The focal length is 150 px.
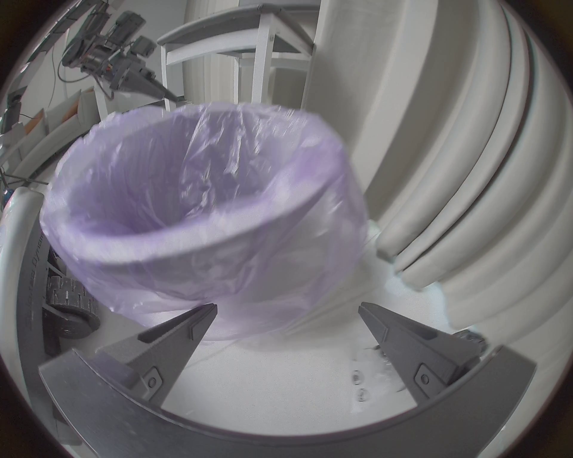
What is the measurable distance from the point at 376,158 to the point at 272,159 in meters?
0.216

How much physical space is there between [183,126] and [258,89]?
0.201m

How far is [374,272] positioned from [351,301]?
9.9 cm

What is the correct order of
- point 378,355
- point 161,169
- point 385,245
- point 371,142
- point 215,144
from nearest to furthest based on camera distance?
point 161,169 < point 215,144 < point 378,355 < point 371,142 < point 385,245

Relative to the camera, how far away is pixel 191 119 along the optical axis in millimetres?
155

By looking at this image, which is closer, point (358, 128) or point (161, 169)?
point (161, 169)

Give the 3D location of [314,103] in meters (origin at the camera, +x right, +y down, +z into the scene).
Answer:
(0.069, -0.309, 0.308)

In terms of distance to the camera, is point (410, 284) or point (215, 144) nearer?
point (215, 144)

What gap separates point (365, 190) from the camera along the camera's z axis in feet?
1.016

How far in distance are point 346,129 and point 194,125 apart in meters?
0.347

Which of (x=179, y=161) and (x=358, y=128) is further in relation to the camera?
(x=358, y=128)

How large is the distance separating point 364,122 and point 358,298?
1.341ft

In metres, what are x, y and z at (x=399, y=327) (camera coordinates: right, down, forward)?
(0.049, 0.042, 0.050)

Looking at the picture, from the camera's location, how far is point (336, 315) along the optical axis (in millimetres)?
260

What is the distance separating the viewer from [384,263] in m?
0.345

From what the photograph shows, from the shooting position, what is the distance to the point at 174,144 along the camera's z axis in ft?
0.506

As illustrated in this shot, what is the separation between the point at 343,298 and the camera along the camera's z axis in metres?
0.282

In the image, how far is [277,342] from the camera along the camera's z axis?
220mm

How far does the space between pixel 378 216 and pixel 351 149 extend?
0.641ft

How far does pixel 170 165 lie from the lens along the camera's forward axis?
15.9 cm

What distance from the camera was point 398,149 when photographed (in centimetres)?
23.2

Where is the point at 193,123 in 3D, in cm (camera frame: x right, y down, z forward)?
(-12.2, -13.9, 15.9)

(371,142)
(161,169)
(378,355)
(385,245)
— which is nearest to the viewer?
(161,169)
